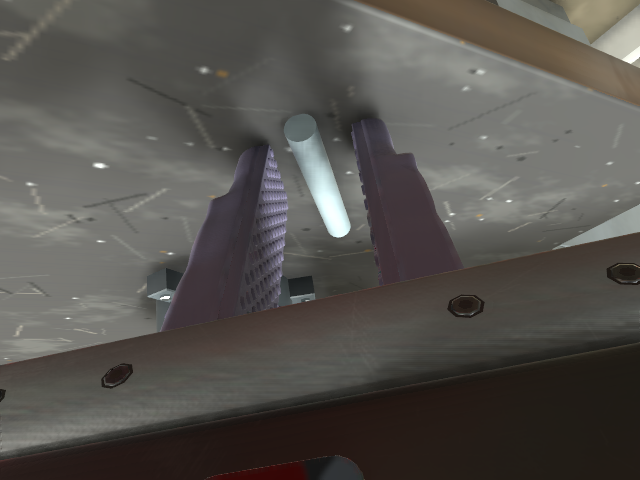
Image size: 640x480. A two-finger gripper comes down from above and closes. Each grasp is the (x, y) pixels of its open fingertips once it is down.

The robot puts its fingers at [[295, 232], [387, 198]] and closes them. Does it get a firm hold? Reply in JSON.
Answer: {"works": true}

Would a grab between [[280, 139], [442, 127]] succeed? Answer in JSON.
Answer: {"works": false, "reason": "blocked"}

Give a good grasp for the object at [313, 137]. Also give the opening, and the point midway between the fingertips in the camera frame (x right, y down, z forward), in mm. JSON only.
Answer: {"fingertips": [[286, 204], [370, 183]], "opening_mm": 37, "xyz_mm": [3, -19, 217]}

